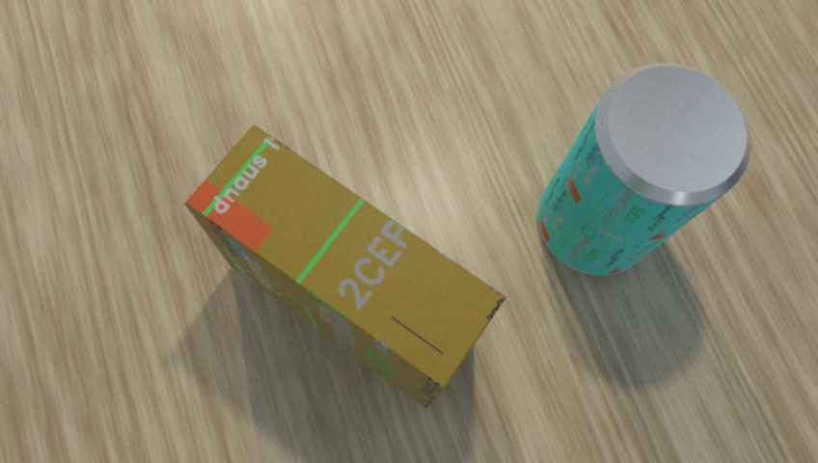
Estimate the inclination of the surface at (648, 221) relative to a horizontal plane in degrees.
90 degrees.
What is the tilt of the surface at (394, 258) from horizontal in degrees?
0 degrees.
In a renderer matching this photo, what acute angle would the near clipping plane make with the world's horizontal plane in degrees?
18 degrees.
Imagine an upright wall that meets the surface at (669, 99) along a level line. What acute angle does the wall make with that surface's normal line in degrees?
0 degrees.
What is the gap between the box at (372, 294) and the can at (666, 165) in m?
0.065 m.
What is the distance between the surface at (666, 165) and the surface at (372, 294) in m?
0.130 m.
